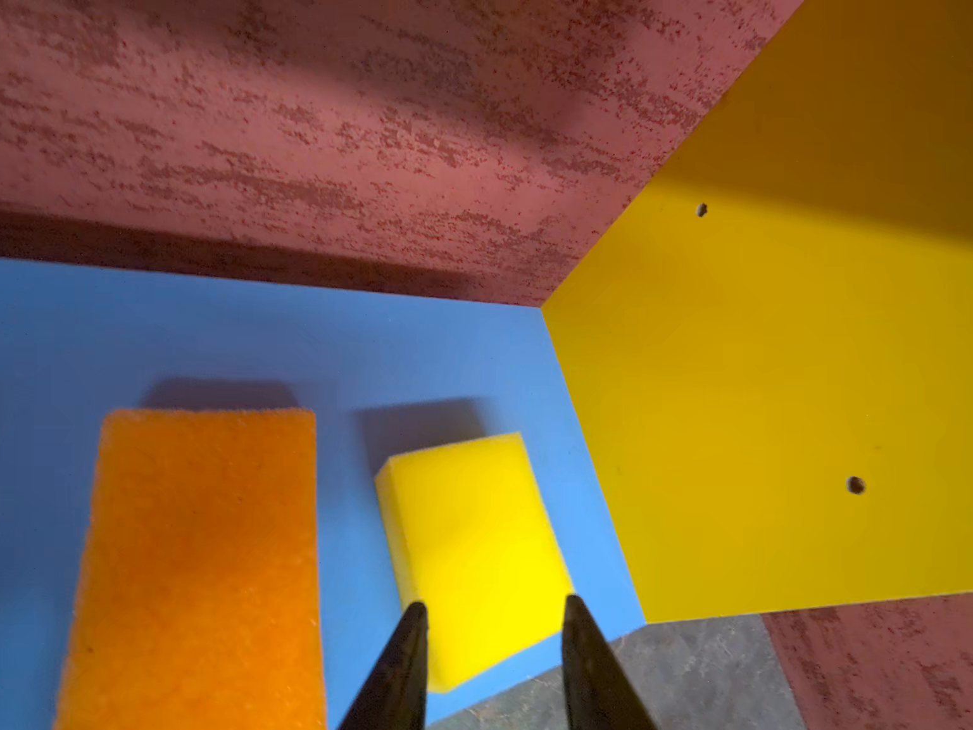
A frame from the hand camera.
Which side of the orange sponge at (x=194, y=666), left or right from the camera's view, is farther from the yellow sponge at (x=477, y=558) for a hand to reach in? left
Splitting the photo down the middle, which half would be wrong to throw away if the part of the blue board at (x=25, y=346) is needed, right or left? left
To keep the orange sponge at (x=194, y=666) from colliding with the yellow sponge at (x=477, y=558), which sideways direction in the image should it not be moved, left or right? right
